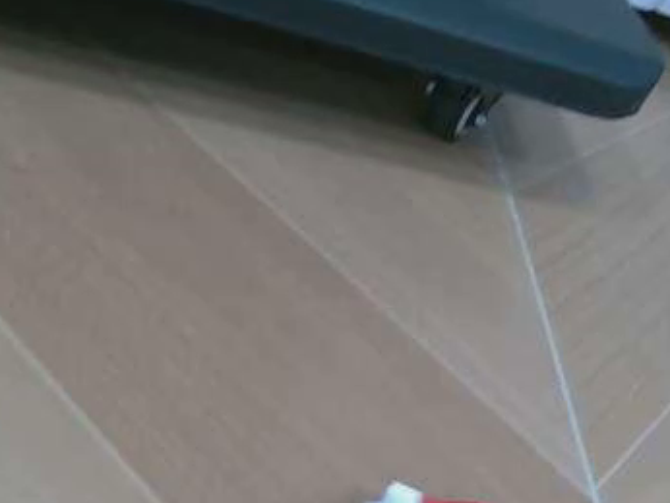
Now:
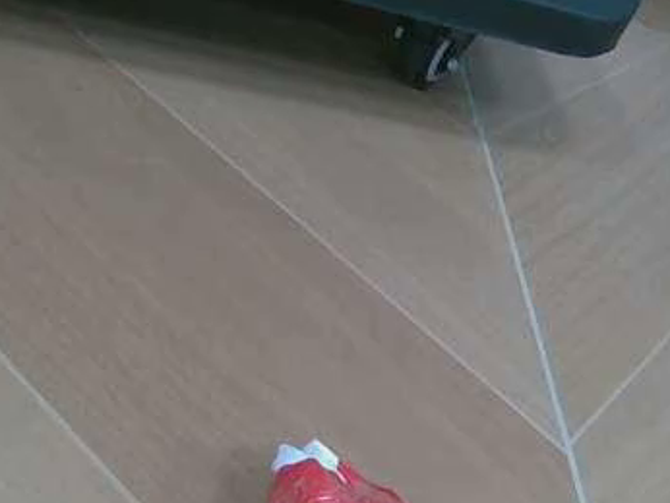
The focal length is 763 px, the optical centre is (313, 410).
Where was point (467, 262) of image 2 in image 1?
[494, 310]
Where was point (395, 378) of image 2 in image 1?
[428, 420]
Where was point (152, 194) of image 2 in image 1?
[197, 235]
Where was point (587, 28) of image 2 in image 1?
[611, 91]
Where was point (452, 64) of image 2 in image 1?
[479, 120]
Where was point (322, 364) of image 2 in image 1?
[359, 404]
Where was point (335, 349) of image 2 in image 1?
[371, 390]
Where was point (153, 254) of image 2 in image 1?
[199, 292]
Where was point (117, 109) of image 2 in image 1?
[163, 152]
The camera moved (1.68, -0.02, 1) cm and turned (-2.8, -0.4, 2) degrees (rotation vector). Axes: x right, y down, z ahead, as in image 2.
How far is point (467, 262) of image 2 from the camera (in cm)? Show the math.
In image 1: (494, 310)
Lens distortion: small
With the camera's turn undone = (494, 310) rotated by (2.8, 0.4, -2) degrees = (497, 265)
Shift in x = 497 - 467 = 30 px
Pixels from centre = 497 - 313 = 184 px
Depth = (focal length × move right - pixels from centre × move ahead) / shift = (763 × 1.68 - 184 × 1) / 30 = (1281.84 - 184) / 30 = 1097.84 / 30 = 36.6 cm
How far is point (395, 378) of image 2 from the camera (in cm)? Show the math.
In image 1: (428, 420)
Lens distortion: small
With the camera's turn undone = (428, 420) rotated by (2.8, 0.4, -2) degrees = (433, 379)
Shift in x = 433 - 395 = 38 px
Pixels from centre = 433 - 313 = 120 px
Depth = (focal length × move right - pixels from centre × move ahead) / shift = (763 × 1.68 - 120 × 1) / 38 = (1281.84 - 120) / 38 = 1161.84 / 38 = 30.6 cm
